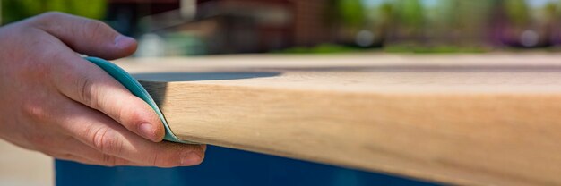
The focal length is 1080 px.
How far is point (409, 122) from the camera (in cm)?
50.5
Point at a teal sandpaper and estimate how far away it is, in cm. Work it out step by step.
Pixel: (134, 91)
Opposite edges: (97, 57), (185, 142)
Apparent size = √((185 − 97)² + (142 − 57)²) = 122 px
True size ≈ 7.5 cm
Depth = focal length × true size ÷ apparent size = 1080 × 7.5 ÷ 122 = 66.4 cm
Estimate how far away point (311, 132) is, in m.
0.54
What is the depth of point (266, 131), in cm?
56.3
